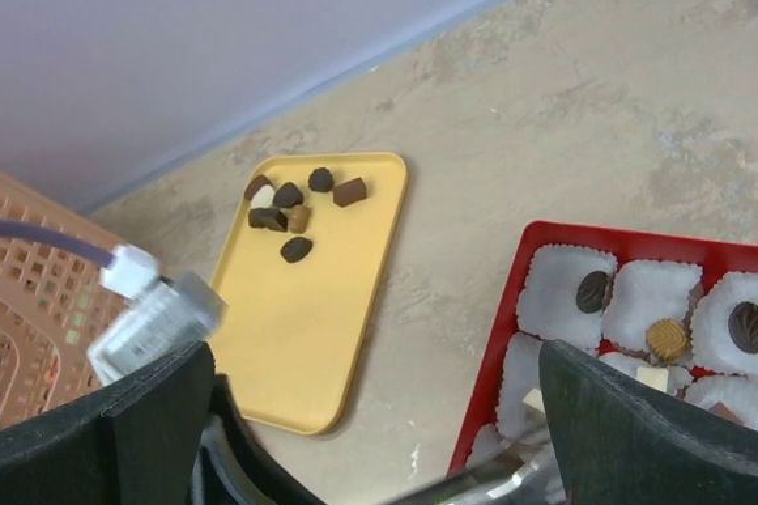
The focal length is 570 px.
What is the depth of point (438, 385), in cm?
50.3
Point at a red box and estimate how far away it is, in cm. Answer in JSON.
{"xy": [633, 245], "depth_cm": 44.2}
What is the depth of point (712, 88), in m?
0.486
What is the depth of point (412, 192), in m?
0.594
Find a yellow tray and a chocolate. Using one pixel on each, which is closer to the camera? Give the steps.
Yellow tray: pixel (286, 339), depth ≈ 59.6 cm
Chocolate: pixel (749, 326), depth ≈ 39.3 cm
Depths: 39.3 < 59.6
Closer: chocolate
